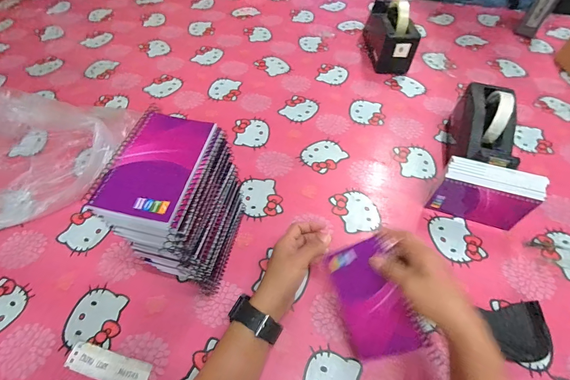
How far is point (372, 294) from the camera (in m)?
0.37
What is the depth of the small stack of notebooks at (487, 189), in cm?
47.5
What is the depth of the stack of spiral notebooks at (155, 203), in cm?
39.0
